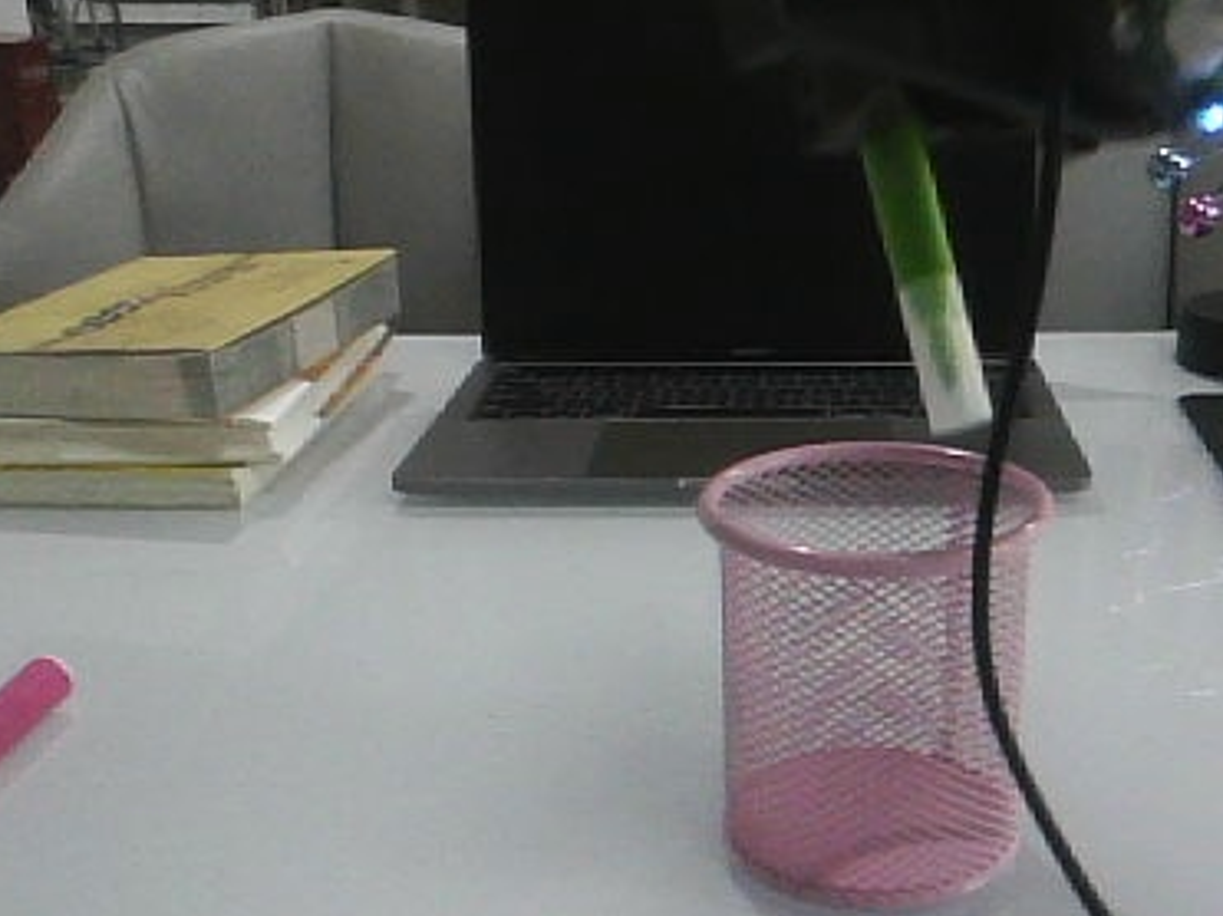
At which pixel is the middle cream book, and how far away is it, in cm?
(262, 426), 69.7 cm
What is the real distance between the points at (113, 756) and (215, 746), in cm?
2.9
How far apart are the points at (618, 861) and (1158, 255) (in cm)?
83.1
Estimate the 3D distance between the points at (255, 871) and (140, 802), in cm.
5.8
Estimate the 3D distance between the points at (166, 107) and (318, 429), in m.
0.580
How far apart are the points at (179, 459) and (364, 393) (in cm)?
15.7
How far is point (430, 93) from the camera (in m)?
1.233
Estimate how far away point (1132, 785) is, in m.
0.471
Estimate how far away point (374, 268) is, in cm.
83.5
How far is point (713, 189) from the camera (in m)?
0.868
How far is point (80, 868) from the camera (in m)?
0.435
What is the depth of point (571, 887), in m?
0.425
